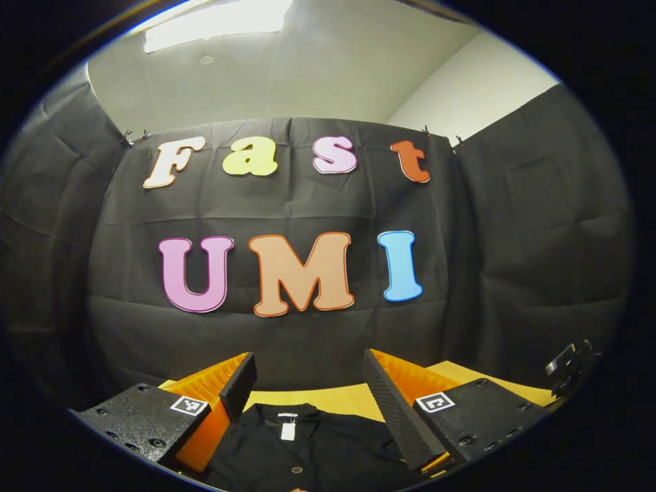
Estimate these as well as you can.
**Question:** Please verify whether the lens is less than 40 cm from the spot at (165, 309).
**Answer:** nope

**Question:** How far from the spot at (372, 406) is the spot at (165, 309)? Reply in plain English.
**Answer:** The distance separating the spot at (165, 309) and the spot at (372, 406) is roughly 75.5 cm.

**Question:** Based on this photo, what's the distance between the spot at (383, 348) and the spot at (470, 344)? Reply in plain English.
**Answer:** The distance separating the spot at (383, 348) and the spot at (470, 344) is roughly 43.1 cm.

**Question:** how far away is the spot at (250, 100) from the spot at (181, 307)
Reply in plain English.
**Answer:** Between the spot at (181, 307) and the spot at (250, 100), the distance is 216.2 cm.

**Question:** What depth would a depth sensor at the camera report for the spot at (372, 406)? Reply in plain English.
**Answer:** The depth of the spot at (372, 406) is 45.8 cm.

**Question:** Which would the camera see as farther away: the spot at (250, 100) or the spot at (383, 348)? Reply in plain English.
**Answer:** For the spot at (250, 100) versus the spot at (383, 348), the deeper object is the spot at (250, 100).

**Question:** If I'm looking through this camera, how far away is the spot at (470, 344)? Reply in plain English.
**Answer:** The range from the camera to the spot at (470, 344) is 68.1 cm.

